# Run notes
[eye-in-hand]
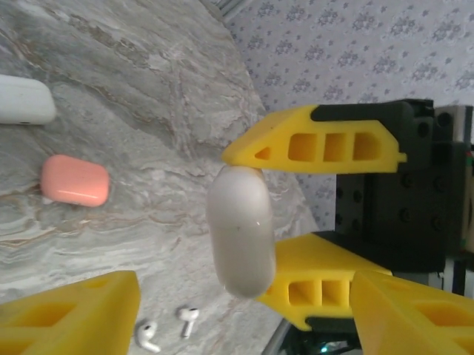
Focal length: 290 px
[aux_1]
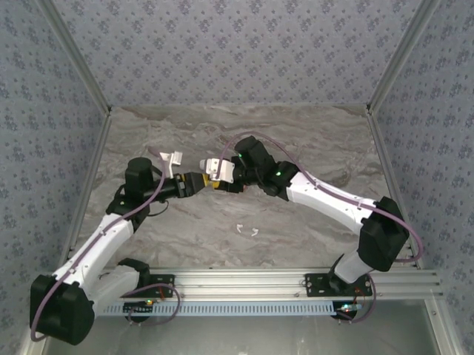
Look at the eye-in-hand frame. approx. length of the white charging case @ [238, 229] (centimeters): 4
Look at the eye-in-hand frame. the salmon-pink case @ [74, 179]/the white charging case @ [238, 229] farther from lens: salmon-pink case
